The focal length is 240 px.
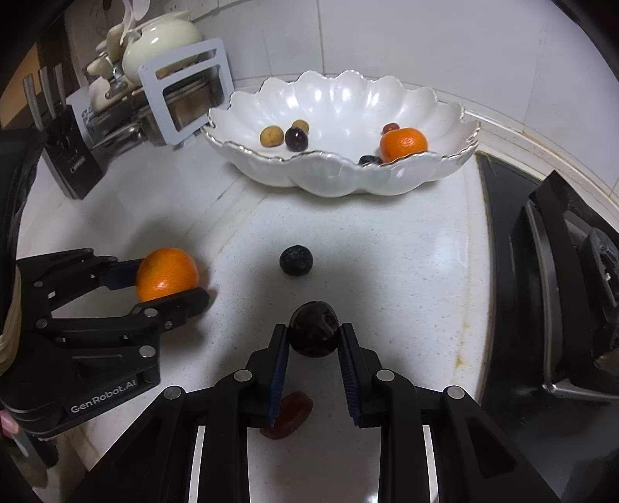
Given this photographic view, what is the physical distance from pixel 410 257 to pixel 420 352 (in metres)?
0.070

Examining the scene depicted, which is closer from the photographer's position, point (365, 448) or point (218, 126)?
point (365, 448)

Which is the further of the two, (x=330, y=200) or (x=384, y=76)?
(x=384, y=76)

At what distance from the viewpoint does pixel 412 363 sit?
0.123 metres

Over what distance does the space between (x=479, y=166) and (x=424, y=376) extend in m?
0.266

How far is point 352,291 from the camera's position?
0.502 ft

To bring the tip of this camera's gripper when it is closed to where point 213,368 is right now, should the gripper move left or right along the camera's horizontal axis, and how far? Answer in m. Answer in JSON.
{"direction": "left", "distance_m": 0.063}

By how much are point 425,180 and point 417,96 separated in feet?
0.649

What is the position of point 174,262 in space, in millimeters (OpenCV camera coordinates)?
(-85, -2, 128)

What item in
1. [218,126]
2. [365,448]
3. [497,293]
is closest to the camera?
[365,448]

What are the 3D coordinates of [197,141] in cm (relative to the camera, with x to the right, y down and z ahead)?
(-19.2, -20.8, 32.5)

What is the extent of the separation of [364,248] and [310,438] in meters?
0.131

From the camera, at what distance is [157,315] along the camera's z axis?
97 mm

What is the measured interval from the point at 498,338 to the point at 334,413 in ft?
0.386

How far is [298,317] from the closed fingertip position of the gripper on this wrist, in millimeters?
21

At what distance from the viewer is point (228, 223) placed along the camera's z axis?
0.655 ft

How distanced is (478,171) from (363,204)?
172 mm

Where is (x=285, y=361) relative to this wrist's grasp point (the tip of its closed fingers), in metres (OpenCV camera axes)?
(-0.013, 0.006, -0.029)

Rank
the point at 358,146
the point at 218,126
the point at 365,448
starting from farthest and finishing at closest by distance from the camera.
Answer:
1. the point at 358,146
2. the point at 218,126
3. the point at 365,448

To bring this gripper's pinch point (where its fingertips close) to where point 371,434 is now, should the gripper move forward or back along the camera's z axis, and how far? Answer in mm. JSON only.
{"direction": "back", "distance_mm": 27}

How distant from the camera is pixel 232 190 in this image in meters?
0.227

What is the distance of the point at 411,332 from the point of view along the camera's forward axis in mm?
134

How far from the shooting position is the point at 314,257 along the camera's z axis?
0.562 feet

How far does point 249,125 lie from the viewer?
0.246 metres

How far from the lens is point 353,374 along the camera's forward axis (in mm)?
79

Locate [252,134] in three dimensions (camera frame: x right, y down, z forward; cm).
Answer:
(-7.1, -15.6, 24.7)

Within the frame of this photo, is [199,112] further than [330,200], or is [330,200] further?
[199,112]
